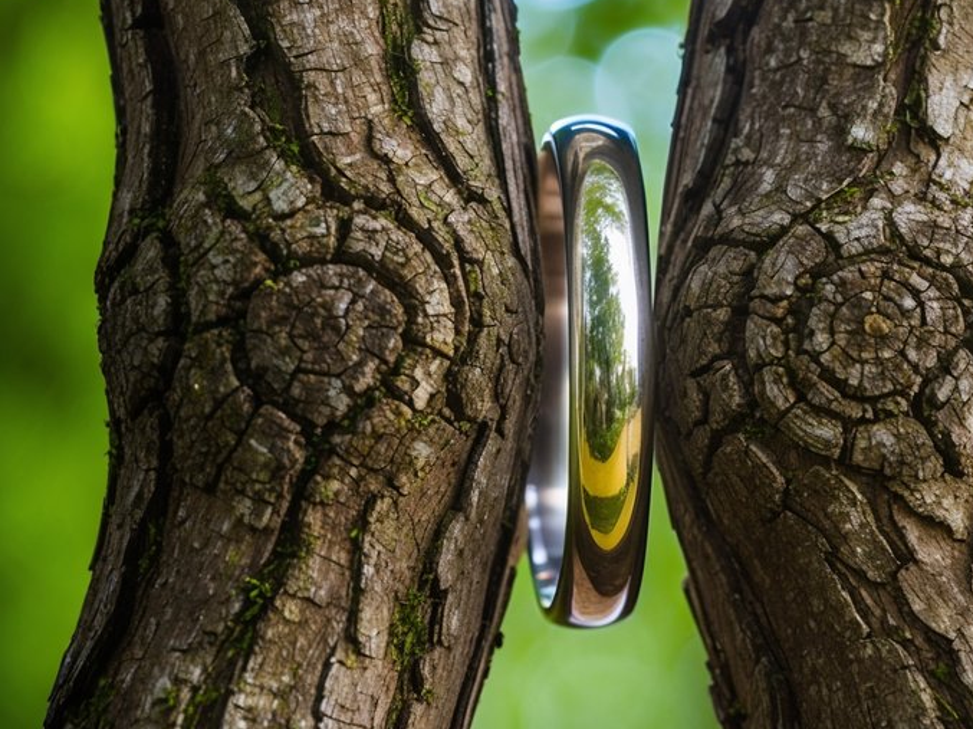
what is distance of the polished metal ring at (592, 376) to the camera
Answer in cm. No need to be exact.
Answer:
6
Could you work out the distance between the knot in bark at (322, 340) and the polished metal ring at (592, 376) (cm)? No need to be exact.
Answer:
1
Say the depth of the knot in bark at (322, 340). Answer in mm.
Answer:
55
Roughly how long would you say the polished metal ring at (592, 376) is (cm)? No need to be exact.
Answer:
2
